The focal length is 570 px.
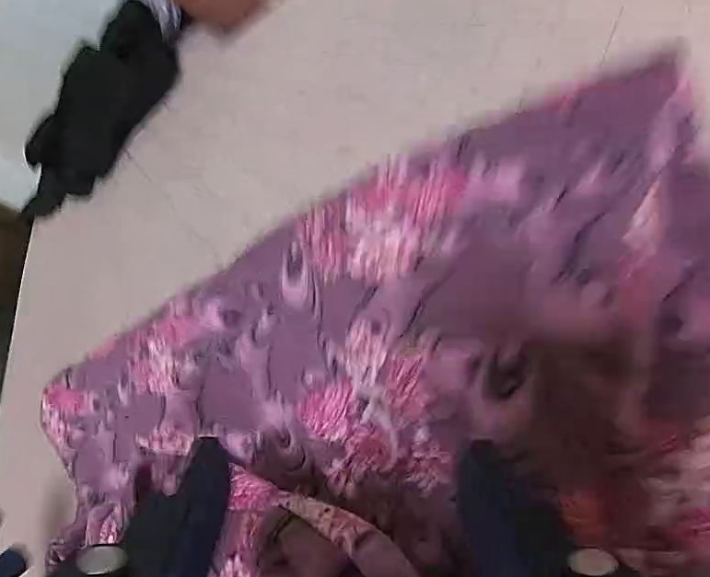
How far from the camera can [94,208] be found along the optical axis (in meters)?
0.645

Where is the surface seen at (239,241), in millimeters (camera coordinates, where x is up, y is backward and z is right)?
(32, -380, -78)

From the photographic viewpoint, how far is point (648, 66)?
197 millimetres

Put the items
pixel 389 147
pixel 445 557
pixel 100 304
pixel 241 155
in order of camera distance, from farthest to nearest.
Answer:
1. pixel 100 304
2. pixel 241 155
3. pixel 389 147
4. pixel 445 557

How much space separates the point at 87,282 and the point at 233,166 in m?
0.250

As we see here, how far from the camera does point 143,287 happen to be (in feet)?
1.510

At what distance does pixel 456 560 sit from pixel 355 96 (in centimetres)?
28.3

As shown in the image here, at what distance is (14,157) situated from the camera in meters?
1.123

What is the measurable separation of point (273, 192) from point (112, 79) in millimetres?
350

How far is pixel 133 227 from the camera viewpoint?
0.527 m

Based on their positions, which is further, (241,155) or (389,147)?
(241,155)

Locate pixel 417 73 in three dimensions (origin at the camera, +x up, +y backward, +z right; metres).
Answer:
(0.125, -0.313, 0.037)

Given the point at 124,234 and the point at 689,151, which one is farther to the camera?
the point at 124,234

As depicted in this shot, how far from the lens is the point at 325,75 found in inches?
15.37

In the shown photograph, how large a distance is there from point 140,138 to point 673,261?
0.606 meters

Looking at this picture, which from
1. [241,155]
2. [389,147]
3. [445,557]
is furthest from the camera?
[241,155]

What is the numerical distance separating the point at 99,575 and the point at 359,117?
306 mm

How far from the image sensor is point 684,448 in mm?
138

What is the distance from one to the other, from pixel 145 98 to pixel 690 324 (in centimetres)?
59.6

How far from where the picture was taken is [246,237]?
375 mm

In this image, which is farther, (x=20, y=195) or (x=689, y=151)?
(x=20, y=195)

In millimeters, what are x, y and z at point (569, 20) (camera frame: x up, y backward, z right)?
(129, -238, 104)

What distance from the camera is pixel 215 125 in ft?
1.599
